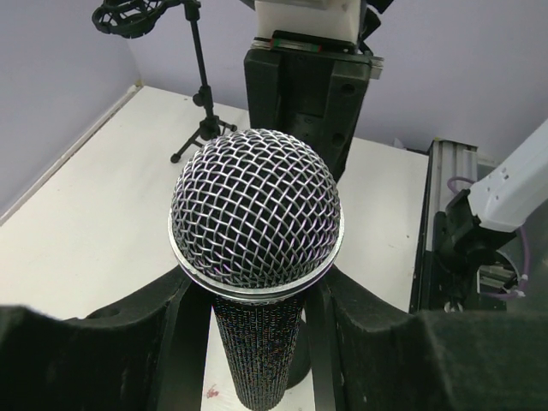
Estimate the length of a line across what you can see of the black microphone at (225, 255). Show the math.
True span: about 4.2 cm
Endpoints: (170, 234), (307, 286)
Span in the image = sqrt((307 - 170)^2 + (286 - 234)^2) = 147 px
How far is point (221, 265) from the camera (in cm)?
8.8
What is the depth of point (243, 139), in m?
0.09
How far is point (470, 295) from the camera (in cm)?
51.9
